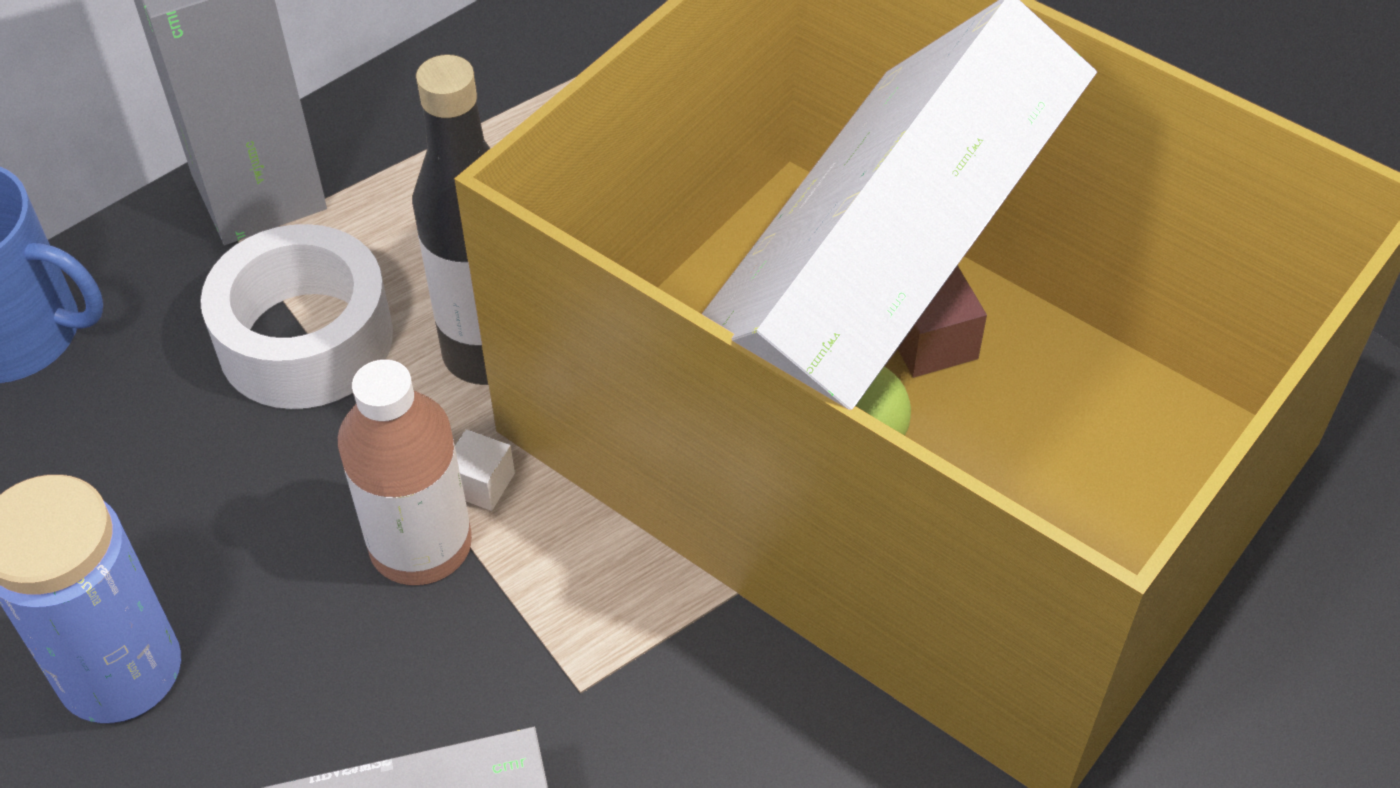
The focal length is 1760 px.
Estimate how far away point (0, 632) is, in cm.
99.8
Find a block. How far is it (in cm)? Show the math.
Pixel: (483, 468)
Edge pixels: (469, 502), (492, 439)
Apparent size = sqrt((492 - 469)^2 + (502 - 439)^2) = 67 px
Physical size ≈ 4.0 cm
Depth = focal length * physical size / apparent size = 1760 * 4.0 / 67 = 105.1 cm
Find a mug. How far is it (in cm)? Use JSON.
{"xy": [36, 289], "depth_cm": 107.4}
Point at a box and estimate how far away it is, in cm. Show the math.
Pixel: (900, 200)
Edge pixels: (774, 365), (1035, 16)
Apparent size = sqrt((1035 - 774)^2 + (365 - 16)^2) = 436 px
Physical size ≈ 21.6 cm
Depth = focal length * physical size / apparent size = 1760 * 21.6 / 436 = 87.2 cm
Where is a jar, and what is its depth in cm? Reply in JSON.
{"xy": [83, 600], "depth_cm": 86.6}
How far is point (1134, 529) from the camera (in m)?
1.030
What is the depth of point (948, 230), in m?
0.833
